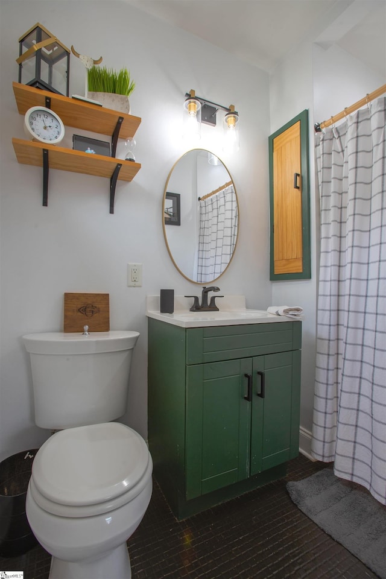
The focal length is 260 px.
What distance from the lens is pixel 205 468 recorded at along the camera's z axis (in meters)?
1.12

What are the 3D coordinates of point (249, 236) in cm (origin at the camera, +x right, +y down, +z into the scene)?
(41, -38, 188)

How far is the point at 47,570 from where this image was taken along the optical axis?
3.05 feet

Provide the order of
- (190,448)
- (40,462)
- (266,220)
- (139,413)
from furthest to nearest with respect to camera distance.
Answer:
(266,220) > (139,413) > (190,448) > (40,462)

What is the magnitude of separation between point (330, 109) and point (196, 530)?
2.42 meters

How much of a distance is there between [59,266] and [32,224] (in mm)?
231

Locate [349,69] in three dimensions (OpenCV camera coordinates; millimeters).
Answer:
(1077, -1513, 1812)

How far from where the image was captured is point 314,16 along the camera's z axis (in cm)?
157

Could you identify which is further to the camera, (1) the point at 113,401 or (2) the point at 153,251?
(2) the point at 153,251

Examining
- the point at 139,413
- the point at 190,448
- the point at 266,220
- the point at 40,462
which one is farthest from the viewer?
the point at 266,220

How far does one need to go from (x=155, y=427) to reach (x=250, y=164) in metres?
1.80

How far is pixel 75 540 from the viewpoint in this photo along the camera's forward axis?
0.67m

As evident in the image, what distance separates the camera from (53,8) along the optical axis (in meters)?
1.32

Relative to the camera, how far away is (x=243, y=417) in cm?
121

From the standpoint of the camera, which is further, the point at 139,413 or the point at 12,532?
the point at 139,413

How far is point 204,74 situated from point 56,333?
1.84m

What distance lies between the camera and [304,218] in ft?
5.40

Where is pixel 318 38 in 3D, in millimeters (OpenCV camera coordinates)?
(767, -1529, 1606)

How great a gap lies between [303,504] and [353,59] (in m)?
2.75

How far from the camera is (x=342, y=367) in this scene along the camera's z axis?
1401mm

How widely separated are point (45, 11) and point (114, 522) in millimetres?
2146

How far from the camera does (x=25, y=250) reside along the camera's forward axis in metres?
1.26
